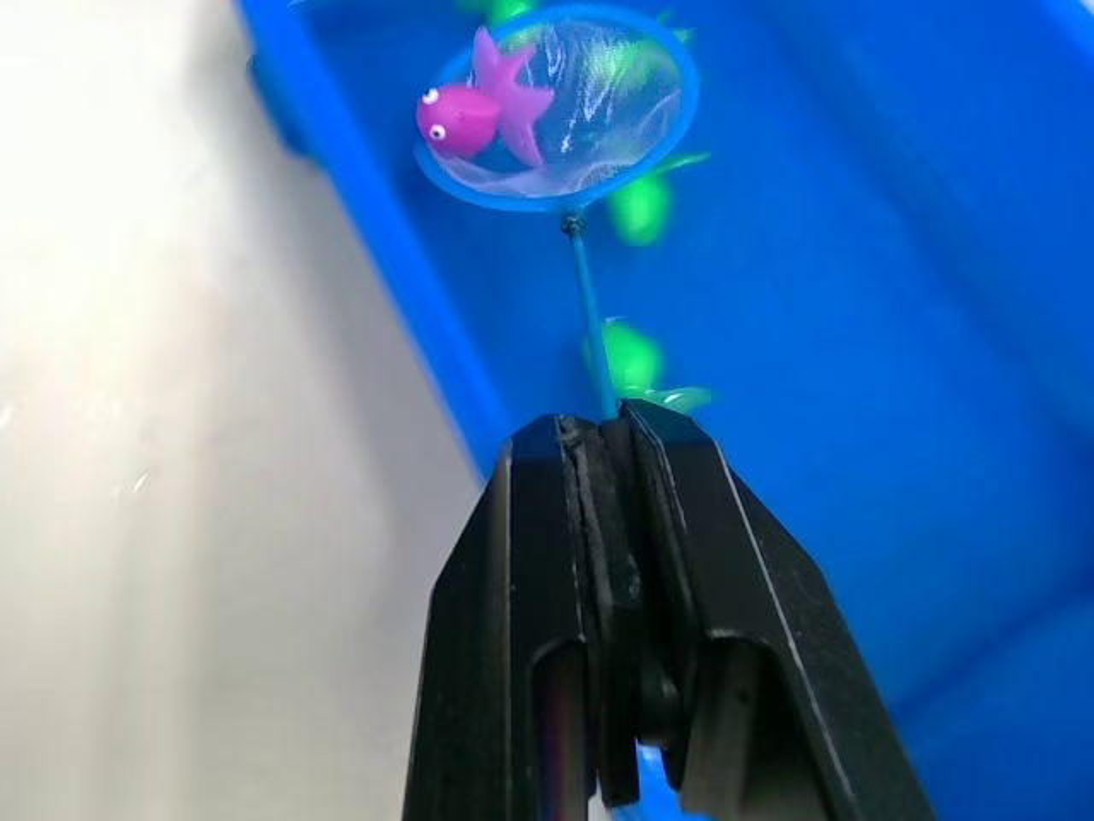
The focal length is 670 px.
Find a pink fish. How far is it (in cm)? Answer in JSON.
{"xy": [462, 118], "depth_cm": 16.7}
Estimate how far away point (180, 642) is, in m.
0.164
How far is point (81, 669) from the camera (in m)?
0.159
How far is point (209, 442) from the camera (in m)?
0.181
